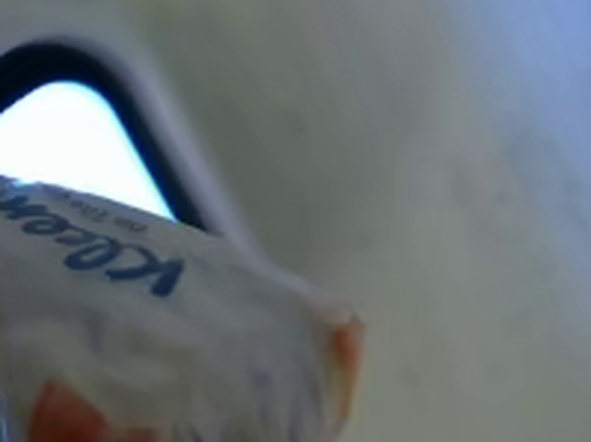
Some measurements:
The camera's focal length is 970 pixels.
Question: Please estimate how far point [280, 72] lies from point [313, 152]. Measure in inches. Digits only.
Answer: 0.8

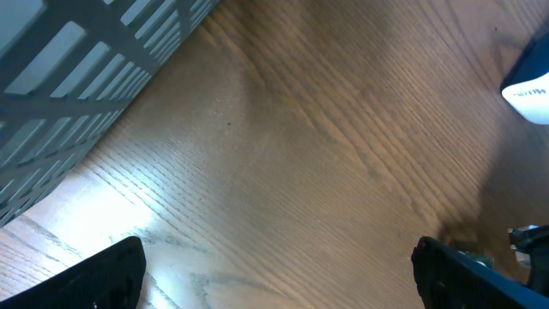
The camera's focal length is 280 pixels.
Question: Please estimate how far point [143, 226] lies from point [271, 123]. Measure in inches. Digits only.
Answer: 6.8

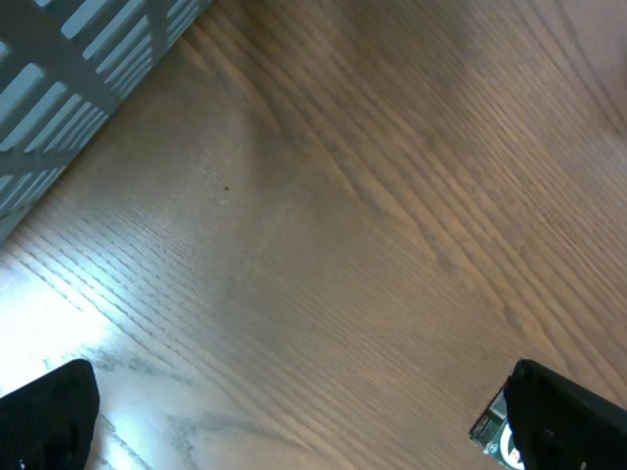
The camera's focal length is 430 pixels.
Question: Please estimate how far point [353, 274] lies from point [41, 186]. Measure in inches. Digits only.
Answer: 8.5

